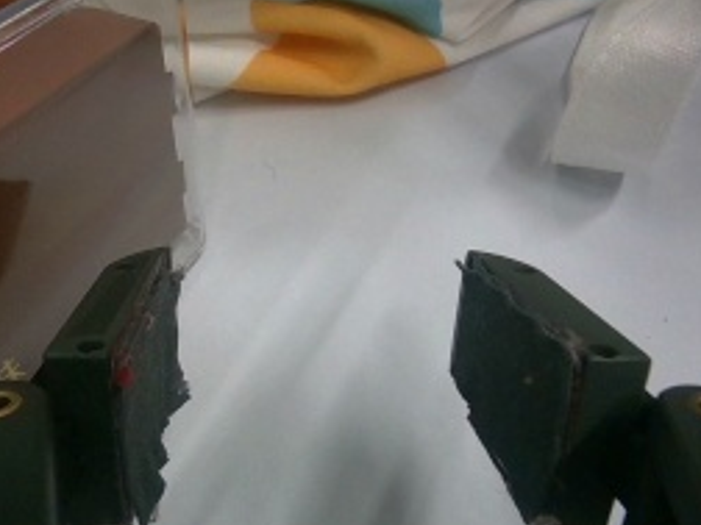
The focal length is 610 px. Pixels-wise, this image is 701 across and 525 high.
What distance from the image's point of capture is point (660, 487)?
67mm

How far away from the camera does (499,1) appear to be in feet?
0.669

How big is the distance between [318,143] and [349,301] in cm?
6.0

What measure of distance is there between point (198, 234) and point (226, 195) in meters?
0.022

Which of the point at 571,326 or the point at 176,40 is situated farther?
the point at 176,40

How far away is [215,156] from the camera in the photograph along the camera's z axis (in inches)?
6.91

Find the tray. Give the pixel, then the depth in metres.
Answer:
(18, 18), 0.068 metres

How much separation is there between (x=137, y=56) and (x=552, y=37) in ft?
0.585

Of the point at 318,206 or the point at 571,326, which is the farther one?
the point at 318,206

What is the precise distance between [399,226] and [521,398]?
88 mm

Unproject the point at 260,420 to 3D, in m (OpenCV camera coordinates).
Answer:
(-0.019, 0.033, 0.123)

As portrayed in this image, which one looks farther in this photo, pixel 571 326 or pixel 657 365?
pixel 657 365

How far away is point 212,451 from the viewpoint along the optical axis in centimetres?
11.7

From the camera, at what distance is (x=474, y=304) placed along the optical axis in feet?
0.310

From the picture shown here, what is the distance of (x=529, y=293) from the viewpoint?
0.087 m

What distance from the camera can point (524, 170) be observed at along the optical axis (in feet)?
0.607

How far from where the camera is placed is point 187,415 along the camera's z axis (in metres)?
0.121

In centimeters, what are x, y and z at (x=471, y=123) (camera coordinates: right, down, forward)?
(3.7, -4.3, 19.7)
